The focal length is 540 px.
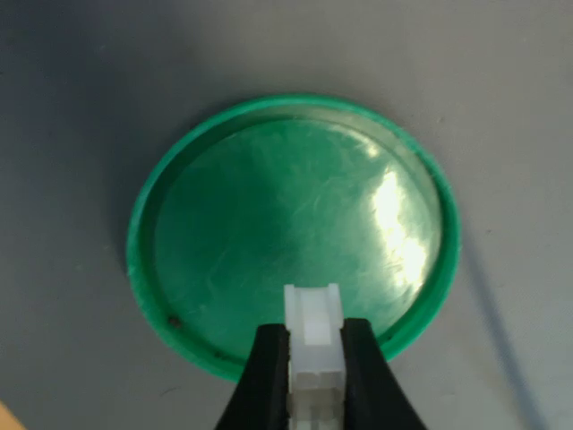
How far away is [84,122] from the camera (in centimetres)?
13.2

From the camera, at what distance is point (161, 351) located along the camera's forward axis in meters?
0.164

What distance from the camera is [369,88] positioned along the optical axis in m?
0.132

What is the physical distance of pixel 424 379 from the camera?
17.2 centimetres

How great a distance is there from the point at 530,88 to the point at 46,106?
0.116 metres

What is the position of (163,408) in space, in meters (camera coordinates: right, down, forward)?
(-0.039, 0.061, 0.172)

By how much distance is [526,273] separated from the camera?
0.156m

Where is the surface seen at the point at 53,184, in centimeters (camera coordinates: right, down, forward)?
(-5.9, -0.8, 13.8)

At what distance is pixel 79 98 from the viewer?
0.426 feet

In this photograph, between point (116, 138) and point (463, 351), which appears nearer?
point (116, 138)

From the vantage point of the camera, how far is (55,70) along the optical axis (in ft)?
0.418

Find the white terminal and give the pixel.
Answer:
(313, 344)

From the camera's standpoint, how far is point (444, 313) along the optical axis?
16.3 centimetres

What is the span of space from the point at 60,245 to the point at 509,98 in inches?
4.73

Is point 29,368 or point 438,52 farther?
point 29,368
